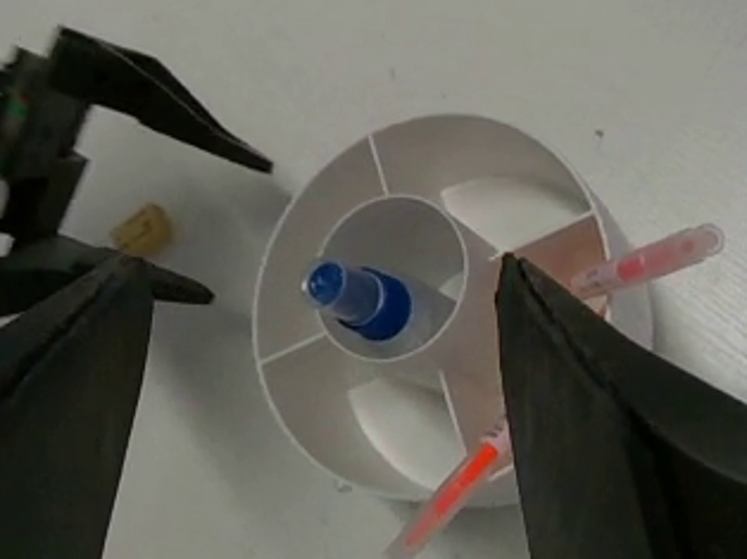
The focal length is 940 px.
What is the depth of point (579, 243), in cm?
33.4
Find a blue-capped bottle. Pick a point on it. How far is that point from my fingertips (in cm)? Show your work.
Where the fingertips would meet: at (322, 279), depth ≈ 14.9 cm
Blue-capped bottle: at (391, 310), depth ≈ 31.5 cm
Forward = object depth - fingertip depth = 31.5 - 14.9 = 16.6 cm
Right of the fingertips ≈ 1.6 cm
Down from the fingertips ≈ 2.9 cm
Total distance = sqrt(forward^2 + right^2 + down^2) = sqrt(16.6^2 + 1.6^2 + 2.9^2) = 16.9 cm
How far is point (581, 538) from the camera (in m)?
0.10
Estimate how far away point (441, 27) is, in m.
0.51
